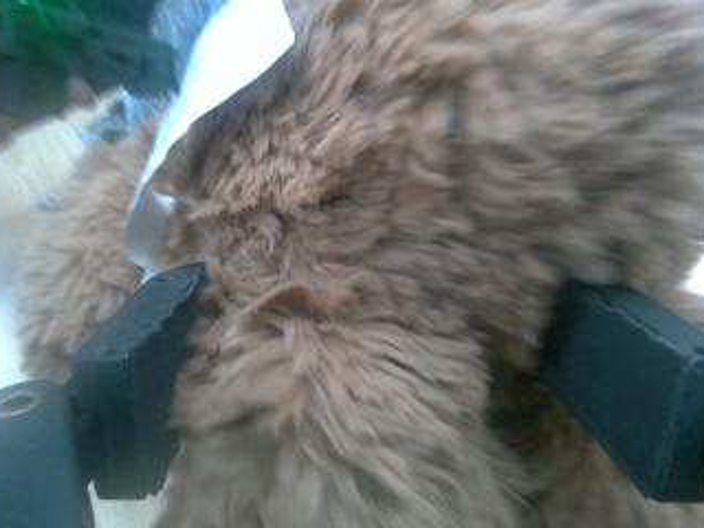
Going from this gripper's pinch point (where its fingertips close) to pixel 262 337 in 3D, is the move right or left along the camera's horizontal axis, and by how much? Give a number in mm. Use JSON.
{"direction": "left", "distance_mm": 22}

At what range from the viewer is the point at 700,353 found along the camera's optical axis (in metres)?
0.077

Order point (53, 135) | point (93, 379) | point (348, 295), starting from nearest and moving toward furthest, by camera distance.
point (93, 379), point (348, 295), point (53, 135)

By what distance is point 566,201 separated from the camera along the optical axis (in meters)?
0.088

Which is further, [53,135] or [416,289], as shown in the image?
[53,135]

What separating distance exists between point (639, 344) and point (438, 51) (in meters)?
0.062

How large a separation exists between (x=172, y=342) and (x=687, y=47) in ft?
0.341

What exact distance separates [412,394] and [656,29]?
7.7 cm

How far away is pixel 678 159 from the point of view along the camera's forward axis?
3.35 inches

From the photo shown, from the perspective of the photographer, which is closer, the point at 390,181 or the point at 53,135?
the point at 390,181

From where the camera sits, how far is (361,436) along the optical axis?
0.274ft

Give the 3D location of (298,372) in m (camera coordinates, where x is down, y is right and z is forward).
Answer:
(0.020, -0.010, 0.086)

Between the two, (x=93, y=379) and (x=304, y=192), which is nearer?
(x=93, y=379)

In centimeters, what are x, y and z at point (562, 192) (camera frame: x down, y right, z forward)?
(-1.3, 3.8, 8.8)

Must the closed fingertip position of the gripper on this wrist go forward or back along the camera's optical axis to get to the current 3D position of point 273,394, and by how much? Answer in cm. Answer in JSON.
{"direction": "back", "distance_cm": 2.9}

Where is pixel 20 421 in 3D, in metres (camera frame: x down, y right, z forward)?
(0.022, -0.046, 0.064)

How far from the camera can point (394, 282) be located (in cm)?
9.4

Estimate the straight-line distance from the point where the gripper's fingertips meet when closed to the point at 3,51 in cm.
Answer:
21.7

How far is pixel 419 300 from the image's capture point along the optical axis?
0.308 ft

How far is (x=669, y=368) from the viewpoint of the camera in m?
0.076

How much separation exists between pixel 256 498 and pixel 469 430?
4.1 centimetres

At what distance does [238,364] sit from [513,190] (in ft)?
0.197

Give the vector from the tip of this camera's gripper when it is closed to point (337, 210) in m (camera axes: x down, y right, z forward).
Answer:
(-0.019, -0.008, -0.019)

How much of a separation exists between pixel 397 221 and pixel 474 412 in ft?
0.128

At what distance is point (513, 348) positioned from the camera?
9.6cm

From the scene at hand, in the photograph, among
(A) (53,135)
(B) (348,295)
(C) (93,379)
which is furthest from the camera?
(A) (53,135)

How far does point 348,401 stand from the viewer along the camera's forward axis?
85mm
